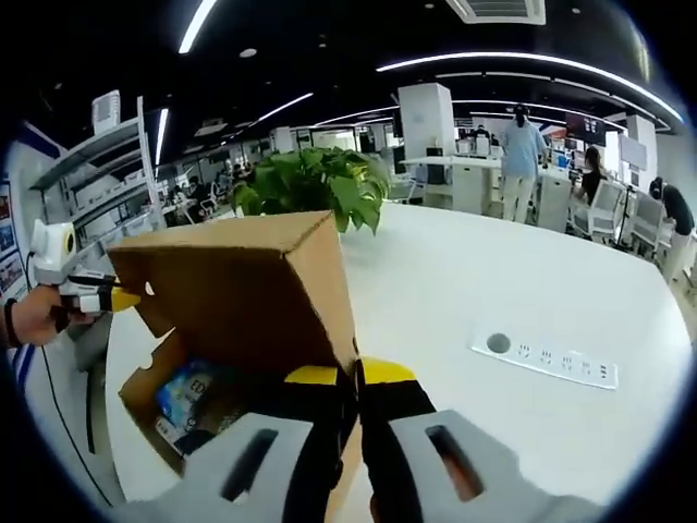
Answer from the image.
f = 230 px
- is the spot at pixel column 424, row 187 closer than 9 ft to the camera
Return JSON.
- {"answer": false}
- is the spot at pixel column 279, row 129 closer than 33 ft to the camera
Return JSON.
- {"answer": true}
- is the spot at pixel column 447, row 117 closer than 7.8 ft to the camera
Return JSON.
- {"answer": false}
